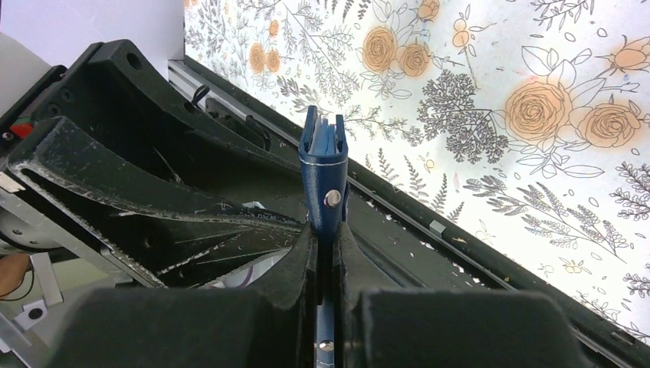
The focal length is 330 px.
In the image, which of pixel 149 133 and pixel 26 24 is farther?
pixel 26 24

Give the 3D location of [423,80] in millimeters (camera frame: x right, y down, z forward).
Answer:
(81, -91, 281)

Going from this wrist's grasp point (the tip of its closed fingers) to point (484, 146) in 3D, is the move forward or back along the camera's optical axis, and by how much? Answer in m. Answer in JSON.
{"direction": "forward", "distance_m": 0.106}

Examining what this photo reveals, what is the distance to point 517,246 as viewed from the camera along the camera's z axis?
25.2 centimetres

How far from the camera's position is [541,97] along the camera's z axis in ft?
0.722

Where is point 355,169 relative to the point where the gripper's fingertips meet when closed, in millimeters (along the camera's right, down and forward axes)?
(31, -39, 216)

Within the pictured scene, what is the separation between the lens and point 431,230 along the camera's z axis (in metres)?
0.313

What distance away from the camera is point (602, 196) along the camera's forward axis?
20.7 centimetres

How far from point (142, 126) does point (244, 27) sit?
0.364 m

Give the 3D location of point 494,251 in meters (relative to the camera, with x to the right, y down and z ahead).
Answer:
(0.136, 0.052, 0.269)

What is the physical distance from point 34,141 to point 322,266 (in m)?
0.100

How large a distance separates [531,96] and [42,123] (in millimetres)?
264

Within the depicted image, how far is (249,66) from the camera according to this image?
0.476 meters

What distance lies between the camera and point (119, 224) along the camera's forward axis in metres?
0.136

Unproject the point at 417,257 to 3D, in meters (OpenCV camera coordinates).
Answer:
(0.087, 0.069, 0.325)

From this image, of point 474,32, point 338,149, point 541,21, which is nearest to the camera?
point 338,149

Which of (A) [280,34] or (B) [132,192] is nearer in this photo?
(B) [132,192]

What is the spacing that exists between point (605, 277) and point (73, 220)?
0.295 metres

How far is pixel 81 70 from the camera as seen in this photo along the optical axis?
137 millimetres

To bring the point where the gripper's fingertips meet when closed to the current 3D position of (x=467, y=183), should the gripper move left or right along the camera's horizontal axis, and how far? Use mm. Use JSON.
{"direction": "right", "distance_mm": 115}

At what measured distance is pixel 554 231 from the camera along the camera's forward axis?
231 millimetres

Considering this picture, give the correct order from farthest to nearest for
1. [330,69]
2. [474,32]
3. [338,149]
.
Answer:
[330,69]
[474,32]
[338,149]

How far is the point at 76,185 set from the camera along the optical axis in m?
0.109

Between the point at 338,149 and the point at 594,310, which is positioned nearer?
the point at 338,149

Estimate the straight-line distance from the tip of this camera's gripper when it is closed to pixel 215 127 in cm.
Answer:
8.1

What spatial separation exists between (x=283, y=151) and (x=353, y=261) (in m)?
0.371

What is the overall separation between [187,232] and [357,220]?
9.57 inches
